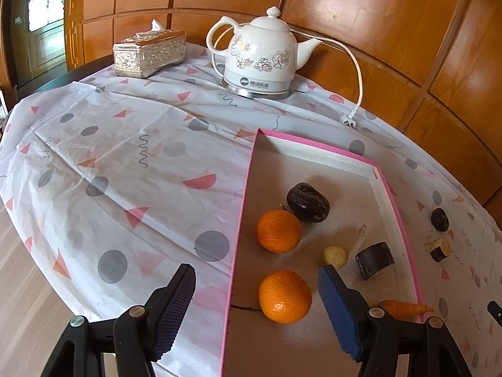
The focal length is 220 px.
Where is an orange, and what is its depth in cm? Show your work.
Pixel: (278, 229)
Edges: (258, 221), (299, 241)
Size in pixels = sqrt((299 - 258)^2 + (241 - 221)^2) = 46 px
Physical size: about 3.8 cm
Distance = focal length * physical size / size in pixels = 220 * 3.8 / 46 = 18.2 cm
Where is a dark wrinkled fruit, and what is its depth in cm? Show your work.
Pixel: (310, 206)
Edges: (289, 190), (325, 219)
Size in pixels = sqrt((325 - 289)^2 + (219 - 190)^2) = 46 px
Physical size: about 4.5 cm
Distance = focal length * physical size / size in pixels = 220 * 4.5 / 46 = 21.5 cm
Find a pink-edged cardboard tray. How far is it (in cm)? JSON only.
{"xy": [280, 372], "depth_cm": 13.4}
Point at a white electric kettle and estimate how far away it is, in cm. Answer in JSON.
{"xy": [264, 56], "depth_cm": 33.6}
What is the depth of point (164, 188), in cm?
22.0
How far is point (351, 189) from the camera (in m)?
0.28
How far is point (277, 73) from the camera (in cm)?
36.4
